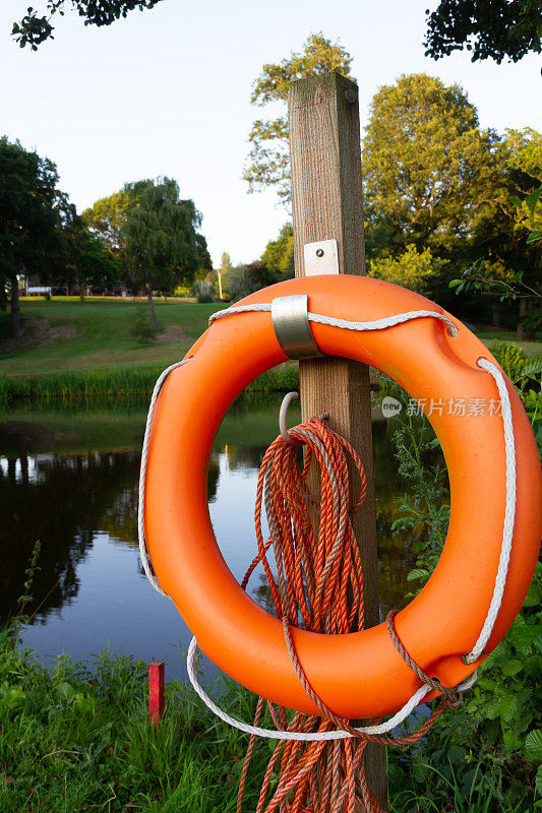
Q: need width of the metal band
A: Approximately 0.2 ft
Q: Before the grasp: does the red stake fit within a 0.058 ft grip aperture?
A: No
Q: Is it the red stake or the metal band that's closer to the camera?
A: The metal band
